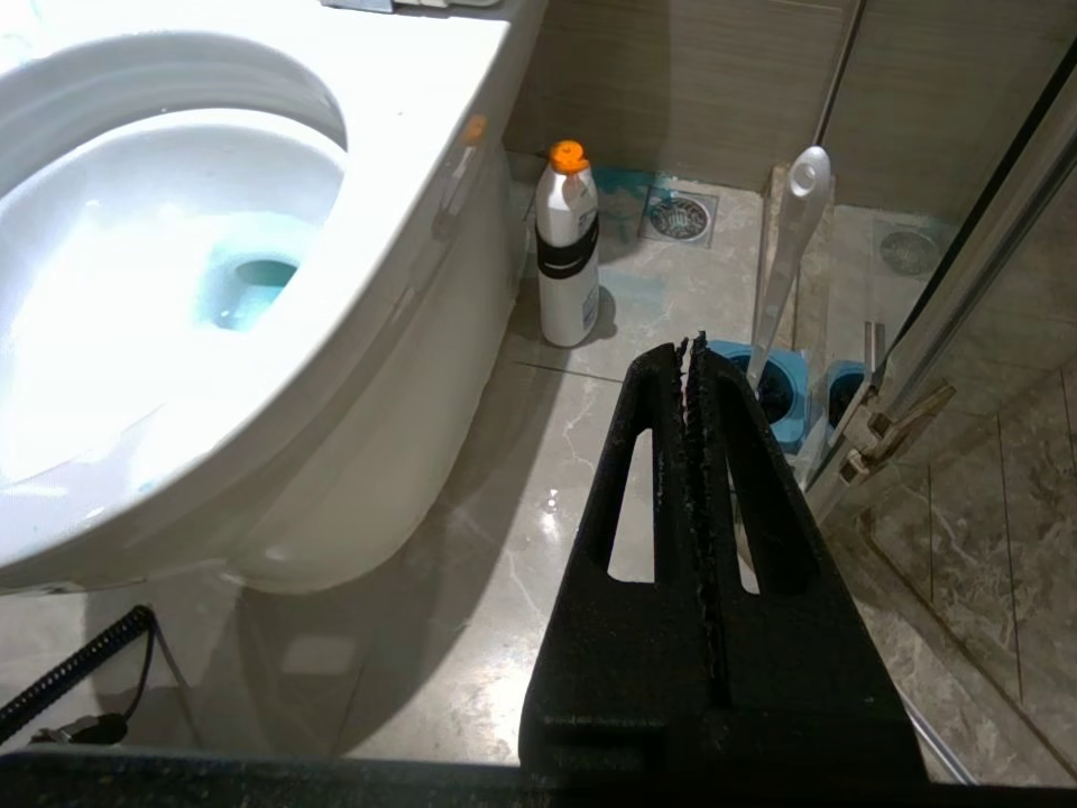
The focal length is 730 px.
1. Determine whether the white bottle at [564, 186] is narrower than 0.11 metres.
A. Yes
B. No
A.
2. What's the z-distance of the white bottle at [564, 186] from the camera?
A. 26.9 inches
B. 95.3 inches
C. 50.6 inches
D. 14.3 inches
A.
